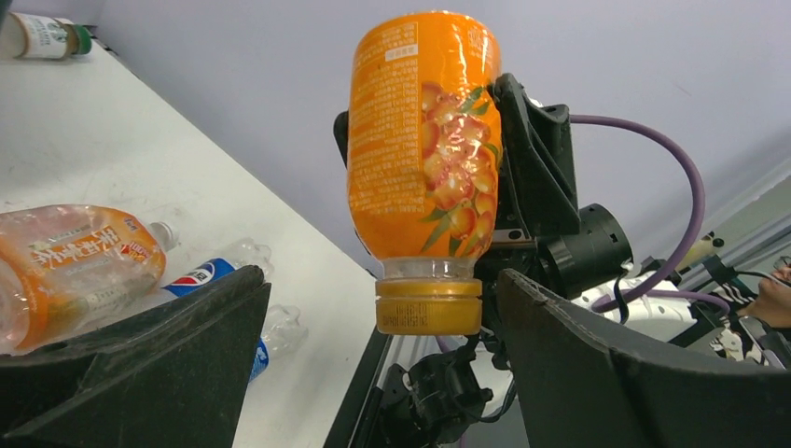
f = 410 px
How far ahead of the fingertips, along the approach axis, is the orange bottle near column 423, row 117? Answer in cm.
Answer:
about 3.8 centimetres
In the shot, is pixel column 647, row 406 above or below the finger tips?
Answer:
below
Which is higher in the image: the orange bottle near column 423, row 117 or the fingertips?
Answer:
the orange bottle near column 423, row 117
